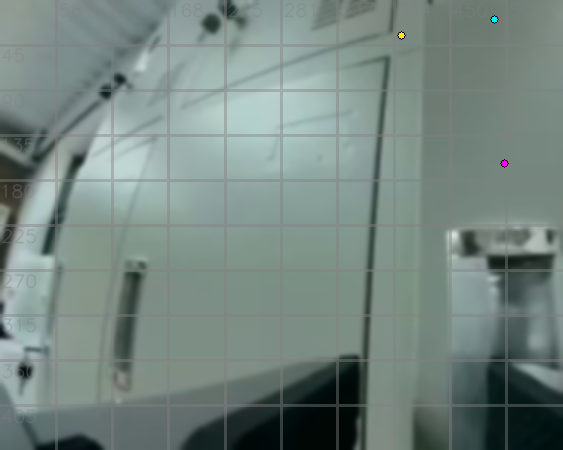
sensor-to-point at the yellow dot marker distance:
8 inches
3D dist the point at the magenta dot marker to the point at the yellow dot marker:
6 inches
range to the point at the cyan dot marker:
6 inches
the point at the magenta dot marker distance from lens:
5 inches
